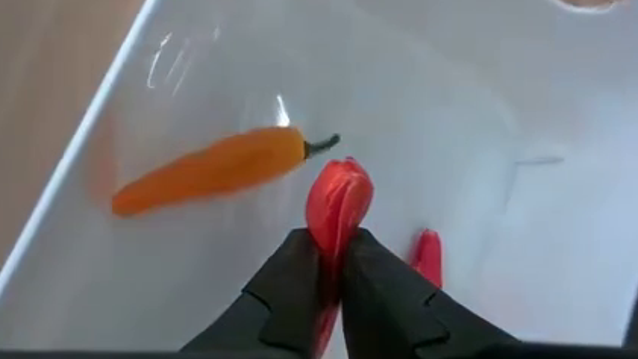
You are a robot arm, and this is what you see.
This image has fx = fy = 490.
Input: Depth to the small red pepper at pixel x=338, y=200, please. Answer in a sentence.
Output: I'd say 98 millimeters.
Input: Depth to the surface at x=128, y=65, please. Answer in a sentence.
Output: I'd say 141 millimeters.
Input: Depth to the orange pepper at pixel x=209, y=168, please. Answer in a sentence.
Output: I'd say 141 millimeters.
